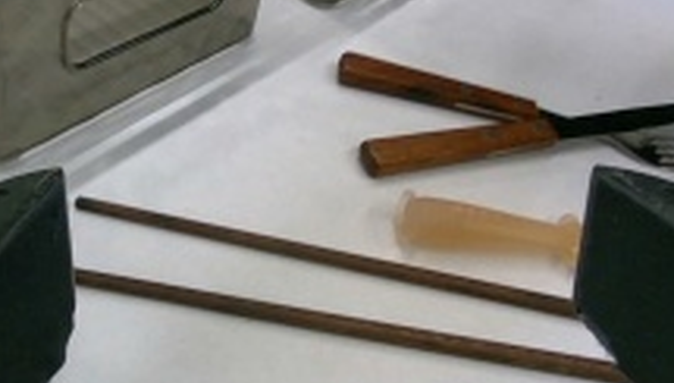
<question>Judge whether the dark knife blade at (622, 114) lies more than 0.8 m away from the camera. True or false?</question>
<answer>false</answer>
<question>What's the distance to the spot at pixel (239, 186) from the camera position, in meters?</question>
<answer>About 0.265 m.</answer>
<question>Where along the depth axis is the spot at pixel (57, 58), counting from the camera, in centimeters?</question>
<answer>Estimated at 22.7 cm.</answer>
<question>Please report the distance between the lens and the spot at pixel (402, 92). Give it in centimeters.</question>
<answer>About 32.4 cm.</answer>
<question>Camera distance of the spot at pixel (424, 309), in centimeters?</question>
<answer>Approximately 25.0 cm.</answer>
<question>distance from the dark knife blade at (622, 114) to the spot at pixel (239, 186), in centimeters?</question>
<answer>Close to 20.0 cm.</answer>
